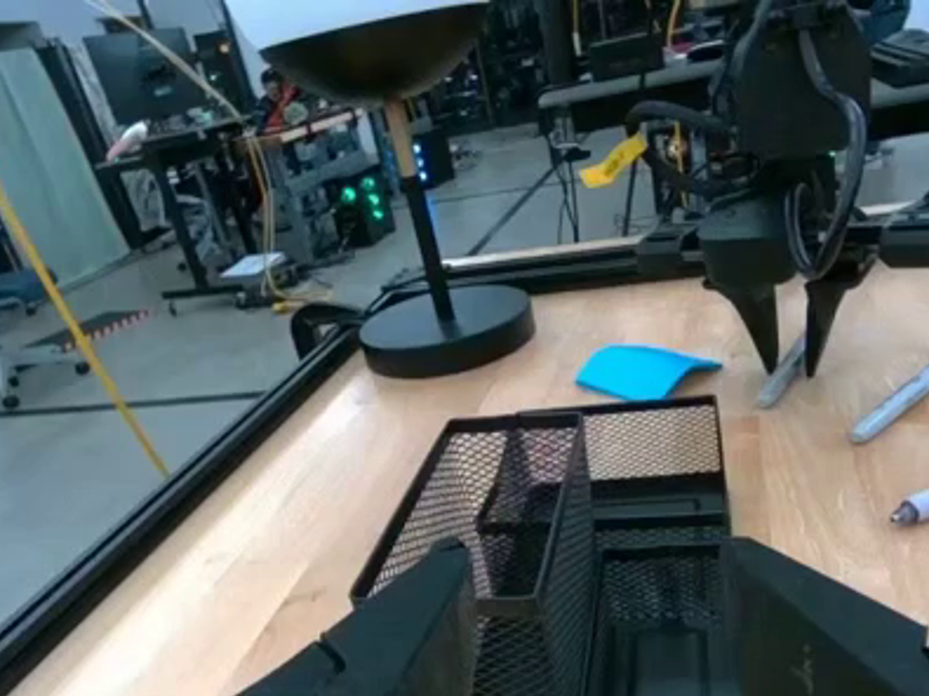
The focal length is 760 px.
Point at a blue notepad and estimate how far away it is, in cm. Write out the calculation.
Pixel: (633, 372)
Edges: (579, 372), (692, 372)
Size in pixels = 692 - 579 = 113 px
Actual size: about 8.2 cm
Distance = focal length * actual size / size in pixels = 760 * 8.2 / 113 = 55.2 cm
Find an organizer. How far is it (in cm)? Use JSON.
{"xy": [511, 497], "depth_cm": 31.8}
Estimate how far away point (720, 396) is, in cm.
50.1
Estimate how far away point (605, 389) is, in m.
0.533
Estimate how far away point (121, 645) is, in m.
0.384
